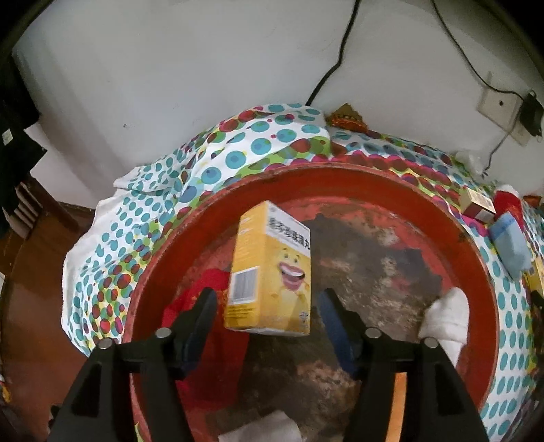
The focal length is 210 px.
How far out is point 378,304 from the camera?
15.1 centimetres

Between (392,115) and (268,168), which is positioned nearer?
(268,168)

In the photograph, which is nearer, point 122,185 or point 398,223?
point 398,223

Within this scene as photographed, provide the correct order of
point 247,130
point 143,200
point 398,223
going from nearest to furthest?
point 398,223
point 247,130
point 143,200

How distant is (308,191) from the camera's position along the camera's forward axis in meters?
0.208

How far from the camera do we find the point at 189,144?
0.382 meters

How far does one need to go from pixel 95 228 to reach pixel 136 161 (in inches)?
9.01

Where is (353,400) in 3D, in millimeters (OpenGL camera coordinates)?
(64, -134, -107)

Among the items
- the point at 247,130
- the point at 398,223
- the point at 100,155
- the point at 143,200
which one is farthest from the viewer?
the point at 100,155

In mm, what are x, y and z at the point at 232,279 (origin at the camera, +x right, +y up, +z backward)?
(-26, -38, -132)

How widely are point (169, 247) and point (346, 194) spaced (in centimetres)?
17.5

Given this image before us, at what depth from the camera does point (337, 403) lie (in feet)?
0.350

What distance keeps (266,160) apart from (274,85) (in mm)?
157

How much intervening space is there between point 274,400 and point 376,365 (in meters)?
0.108

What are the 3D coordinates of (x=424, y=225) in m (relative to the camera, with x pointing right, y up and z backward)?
(0.161, -0.001, -0.179)

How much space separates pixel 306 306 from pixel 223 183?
0.161 metres

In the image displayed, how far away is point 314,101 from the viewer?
0.293m

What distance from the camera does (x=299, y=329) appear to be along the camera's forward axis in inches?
4.56

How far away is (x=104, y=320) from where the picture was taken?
9.05 inches

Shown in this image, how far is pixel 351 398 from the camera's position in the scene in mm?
108

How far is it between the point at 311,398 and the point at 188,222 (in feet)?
0.557

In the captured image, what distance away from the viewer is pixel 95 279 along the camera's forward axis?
0.897 feet

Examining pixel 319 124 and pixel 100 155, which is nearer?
pixel 319 124
